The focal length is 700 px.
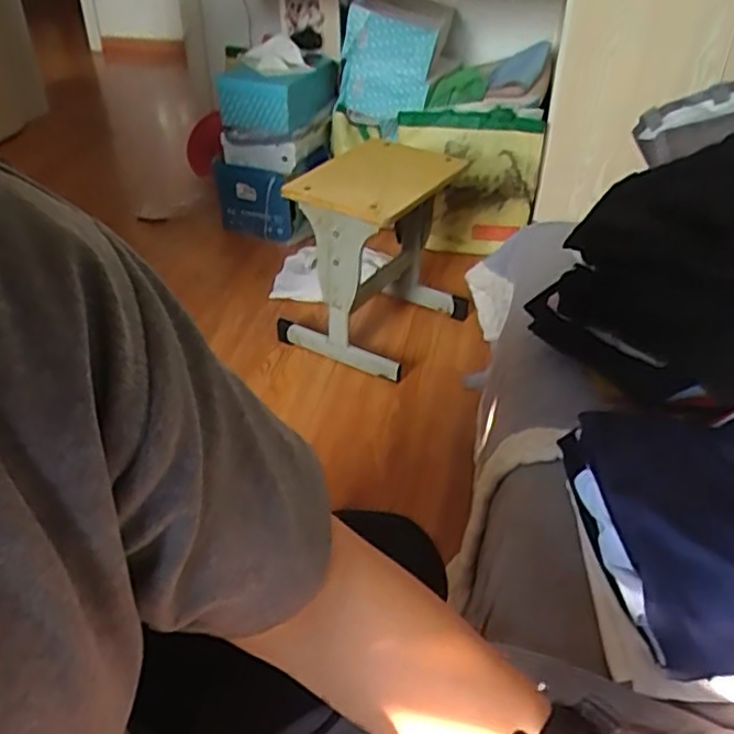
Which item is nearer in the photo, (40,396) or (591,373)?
(40,396)

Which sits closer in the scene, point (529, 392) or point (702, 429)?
point (702, 429)

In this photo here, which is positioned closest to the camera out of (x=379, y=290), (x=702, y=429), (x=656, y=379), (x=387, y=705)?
(x=387, y=705)

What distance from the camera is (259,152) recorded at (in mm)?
1907

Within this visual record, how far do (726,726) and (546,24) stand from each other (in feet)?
4.691

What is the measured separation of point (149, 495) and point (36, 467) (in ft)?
0.150

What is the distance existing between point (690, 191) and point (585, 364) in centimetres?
20.9

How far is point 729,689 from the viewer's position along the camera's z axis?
19.99 inches

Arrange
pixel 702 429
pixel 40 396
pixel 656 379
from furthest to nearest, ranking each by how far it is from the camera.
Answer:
pixel 656 379 > pixel 702 429 > pixel 40 396

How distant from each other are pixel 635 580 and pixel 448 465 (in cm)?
86.6

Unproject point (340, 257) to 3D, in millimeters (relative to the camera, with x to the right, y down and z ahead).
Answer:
(-53, -215, 1371)

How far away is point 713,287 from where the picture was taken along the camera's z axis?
0.576m

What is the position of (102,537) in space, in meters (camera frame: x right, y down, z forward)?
(-0.087, 0.056, 0.230)

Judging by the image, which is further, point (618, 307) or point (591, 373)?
point (591, 373)

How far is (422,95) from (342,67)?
0.369m

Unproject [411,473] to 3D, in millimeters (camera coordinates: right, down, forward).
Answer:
(91, 216, 1419)

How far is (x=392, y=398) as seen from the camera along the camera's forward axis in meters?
1.421

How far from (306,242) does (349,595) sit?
1.574 m

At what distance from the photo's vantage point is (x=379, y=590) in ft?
1.197

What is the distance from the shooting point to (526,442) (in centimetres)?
73.5

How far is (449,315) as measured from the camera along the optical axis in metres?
1.682

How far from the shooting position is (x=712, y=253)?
57.8cm

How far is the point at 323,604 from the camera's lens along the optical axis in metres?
0.353
